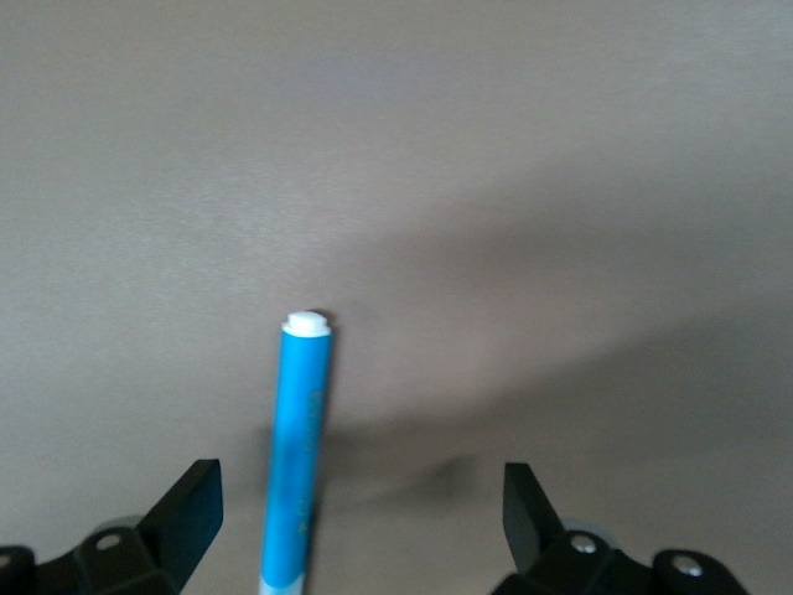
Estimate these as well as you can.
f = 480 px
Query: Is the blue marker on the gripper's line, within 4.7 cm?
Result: yes
